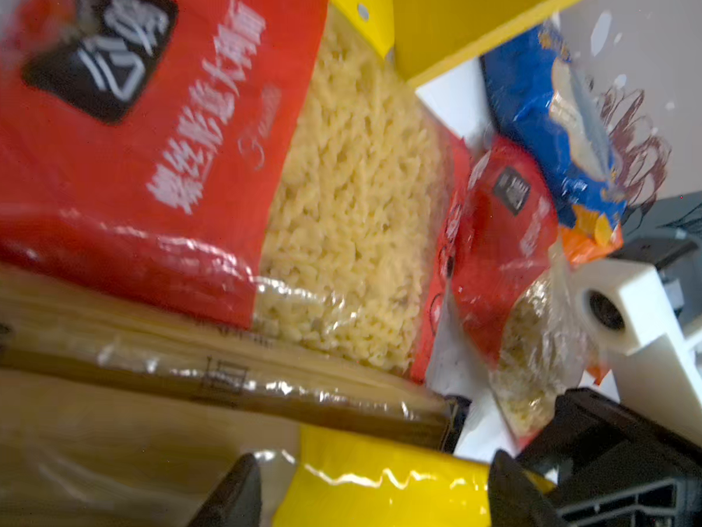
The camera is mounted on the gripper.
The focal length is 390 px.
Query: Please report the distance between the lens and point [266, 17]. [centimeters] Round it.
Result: It's roughly 14 centimeters from the lens.
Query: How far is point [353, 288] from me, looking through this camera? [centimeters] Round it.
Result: The depth is 17 centimeters.
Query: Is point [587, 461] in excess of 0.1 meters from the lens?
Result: Yes.
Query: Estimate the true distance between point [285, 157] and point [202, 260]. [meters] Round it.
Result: Best guess: 0.05 meters.
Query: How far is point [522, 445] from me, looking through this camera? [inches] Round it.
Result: It's 12 inches away.
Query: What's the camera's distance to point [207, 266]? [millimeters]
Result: It's about 128 millimeters away.
